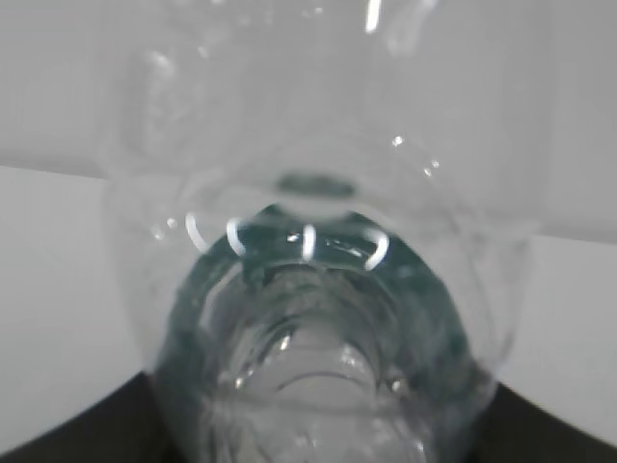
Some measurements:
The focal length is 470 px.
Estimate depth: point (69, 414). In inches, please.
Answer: 6.9 inches
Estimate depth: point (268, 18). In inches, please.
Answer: 11.9 inches
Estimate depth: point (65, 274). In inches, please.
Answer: 9.8 inches
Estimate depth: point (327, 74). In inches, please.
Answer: 12.5 inches
